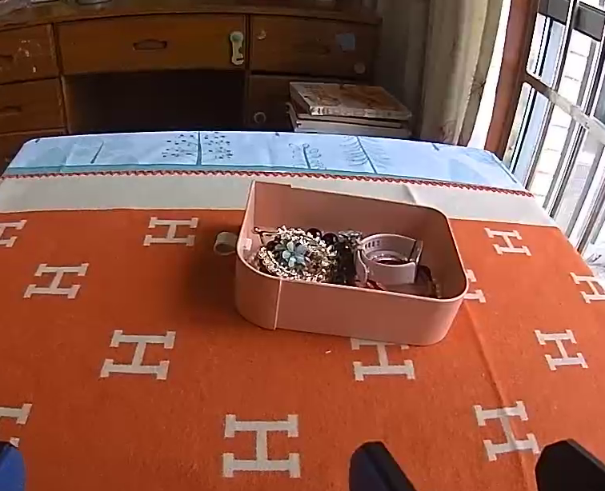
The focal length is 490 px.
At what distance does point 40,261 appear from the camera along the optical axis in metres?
0.392

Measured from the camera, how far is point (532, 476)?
283 mm

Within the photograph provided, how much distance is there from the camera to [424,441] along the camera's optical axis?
298mm

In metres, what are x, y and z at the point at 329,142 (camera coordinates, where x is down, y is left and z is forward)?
(-0.137, -0.039, 0.649)

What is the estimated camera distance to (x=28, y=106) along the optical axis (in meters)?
1.186

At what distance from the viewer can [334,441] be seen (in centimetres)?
29.0

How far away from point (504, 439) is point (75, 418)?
291 millimetres

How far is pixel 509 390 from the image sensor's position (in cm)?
34.2

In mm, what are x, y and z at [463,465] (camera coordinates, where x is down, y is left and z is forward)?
(136, -111, 286)

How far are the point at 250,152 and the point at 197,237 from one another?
190mm

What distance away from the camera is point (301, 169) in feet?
1.885

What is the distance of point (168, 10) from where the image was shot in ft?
3.666

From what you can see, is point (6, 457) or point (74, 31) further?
point (74, 31)

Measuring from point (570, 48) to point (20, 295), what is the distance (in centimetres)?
104.3

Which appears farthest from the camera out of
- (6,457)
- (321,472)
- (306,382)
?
(306,382)

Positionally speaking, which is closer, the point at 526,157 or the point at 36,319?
the point at 36,319

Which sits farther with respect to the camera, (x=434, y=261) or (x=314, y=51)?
(x=314, y=51)

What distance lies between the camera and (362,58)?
126.6 cm

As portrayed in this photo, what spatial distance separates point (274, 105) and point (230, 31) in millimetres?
236

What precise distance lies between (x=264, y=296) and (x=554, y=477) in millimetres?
249

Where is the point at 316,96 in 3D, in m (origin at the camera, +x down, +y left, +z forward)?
(-0.337, -0.042, 1.084)

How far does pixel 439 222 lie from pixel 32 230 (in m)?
0.385

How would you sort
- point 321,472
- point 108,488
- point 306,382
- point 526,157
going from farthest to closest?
point 526,157 > point 306,382 > point 321,472 > point 108,488
